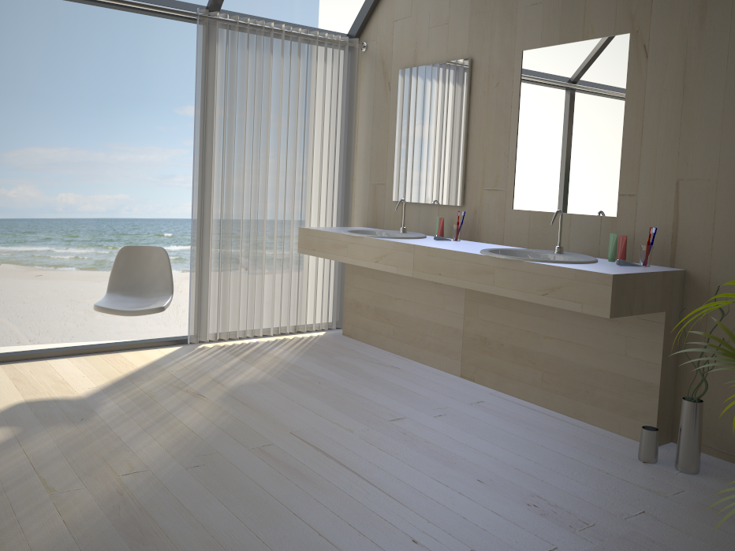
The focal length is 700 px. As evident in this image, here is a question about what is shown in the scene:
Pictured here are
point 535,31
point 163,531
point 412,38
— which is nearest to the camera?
point 163,531

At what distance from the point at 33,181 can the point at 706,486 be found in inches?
516

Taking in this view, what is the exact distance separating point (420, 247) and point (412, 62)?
1474mm

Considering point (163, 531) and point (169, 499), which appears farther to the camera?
point (169, 499)

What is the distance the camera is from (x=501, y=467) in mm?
2803

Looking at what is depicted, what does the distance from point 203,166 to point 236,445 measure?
6.83 ft

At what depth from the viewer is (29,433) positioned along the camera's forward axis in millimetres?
2890

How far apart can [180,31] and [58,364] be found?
1145 cm

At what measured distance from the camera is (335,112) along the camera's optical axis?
481 centimetres

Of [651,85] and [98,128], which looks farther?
[98,128]

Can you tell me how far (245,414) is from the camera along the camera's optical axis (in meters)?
3.26

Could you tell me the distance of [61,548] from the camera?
6.70ft

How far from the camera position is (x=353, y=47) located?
483cm

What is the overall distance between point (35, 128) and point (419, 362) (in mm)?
11340

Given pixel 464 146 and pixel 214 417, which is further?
pixel 464 146

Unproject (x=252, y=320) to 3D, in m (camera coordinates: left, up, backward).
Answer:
(0.76, -0.30, -4.64)

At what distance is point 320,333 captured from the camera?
5.05 metres

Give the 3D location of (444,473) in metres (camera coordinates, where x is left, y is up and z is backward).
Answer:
(-0.29, -0.75, -2.71)

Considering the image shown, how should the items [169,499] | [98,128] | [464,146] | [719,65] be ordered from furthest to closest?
[98,128]
[464,146]
[719,65]
[169,499]

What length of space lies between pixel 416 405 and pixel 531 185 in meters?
1.32

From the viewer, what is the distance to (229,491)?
246 centimetres

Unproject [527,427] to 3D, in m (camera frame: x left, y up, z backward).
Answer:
(-0.73, -0.70, -3.27)

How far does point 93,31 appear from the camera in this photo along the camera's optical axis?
13.2 meters
